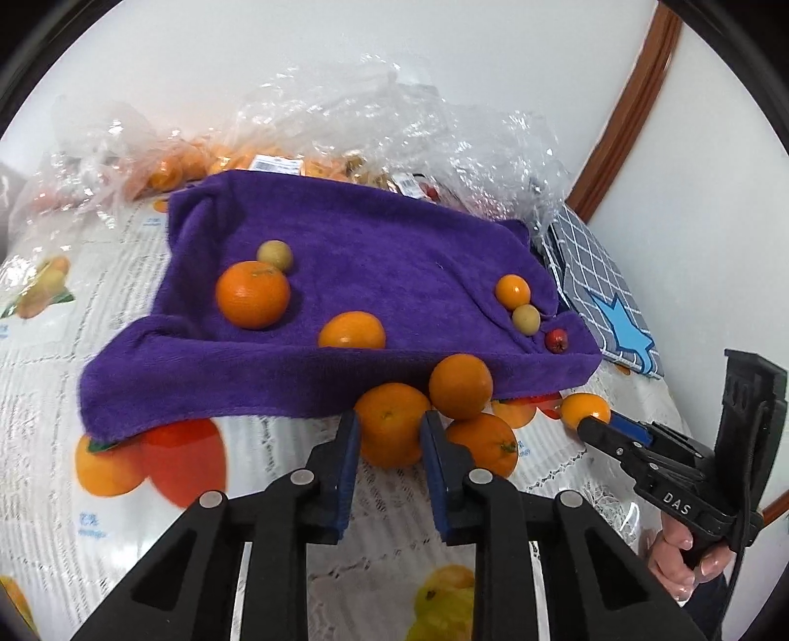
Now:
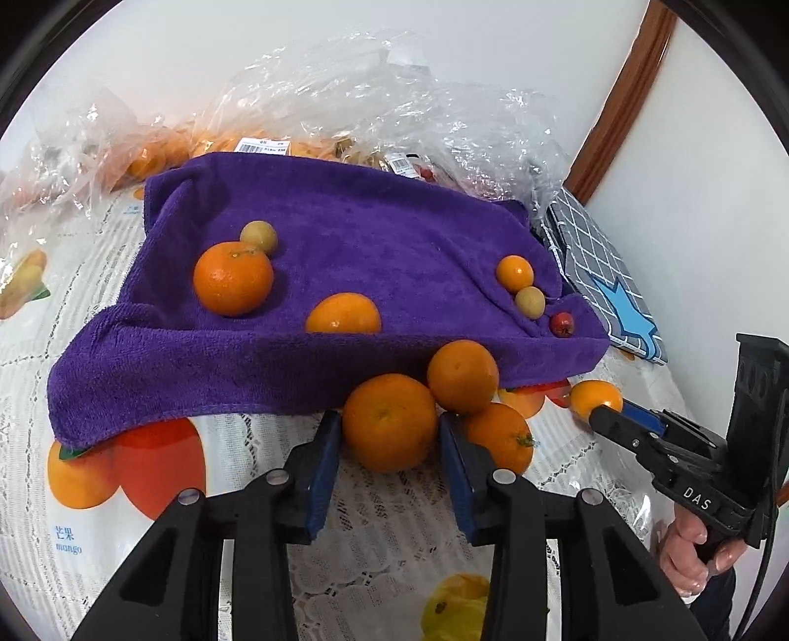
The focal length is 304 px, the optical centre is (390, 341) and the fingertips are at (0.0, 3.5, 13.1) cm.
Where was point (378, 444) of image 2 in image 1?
[380, 444]
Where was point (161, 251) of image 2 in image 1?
[185, 266]
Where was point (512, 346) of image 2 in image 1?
[507, 361]
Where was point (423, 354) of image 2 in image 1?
[424, 367]
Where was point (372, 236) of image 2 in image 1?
[379, 256]
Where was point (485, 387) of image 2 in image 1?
[480, 398]
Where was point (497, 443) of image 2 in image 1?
[482, 448]
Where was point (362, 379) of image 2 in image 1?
[368, 388]
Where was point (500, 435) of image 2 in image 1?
[486, 441]
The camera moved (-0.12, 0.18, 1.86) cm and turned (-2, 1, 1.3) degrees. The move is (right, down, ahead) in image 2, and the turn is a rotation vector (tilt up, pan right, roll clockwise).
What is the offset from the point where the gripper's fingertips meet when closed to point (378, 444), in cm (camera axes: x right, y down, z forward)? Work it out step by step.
Same point in image 1: (380, 444)
Lens distortion: small
With the camera's turn undone = (380, 444) rotated by (2, -1, -1.3) degrees = (377, 433)
Disparity in y = 433 − 444 = -11 px
Pixels from centre = 433 − 341 = 92 px
Depth = (focal length × move down − pixels from centre × move ahead) ÷ disparity = (304 × 0.18 − 92 × 1.86) ÷ (-11) = (54.72 − 171.12) ÷ (-11) = -116.4 ÷ (-11) = 10.6 cm
Right of the camera = (x − centre x) × depth ÷ focal length = (378 − 390) × 10.6 ÷ 304 = -0.4 cm
Down from the camera = (y − centre y) × depth ÷ focal length = (444 − 341) × 10.6 ÷ 304 = 3.6 cm
From the fingertips = (right, down, depth) − fingertips = (-0.4, 3.6, 10.6) − (0.0, 3.5, 13.1) = (-0.4, 0.1, -2.5) cm
Would closing now pinch that exact spot? maybe
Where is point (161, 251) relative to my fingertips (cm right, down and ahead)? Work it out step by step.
Same point in image 1: (185, 266)
Lens distortion: too large to triangulate
Estimated depth ≈ 11.9 cm
Right of the camera ≈ -11.9 cm
Down from the camera ≈ -4.7 cm
From the fingertips = (right, down, depth) − fingertips = (-11.9, -4.7, 11.9) − (0.0, 3.5, 13.1) = (-11.9, -8.2, -1.2) cm
Would closing now pinch that exact spot? no
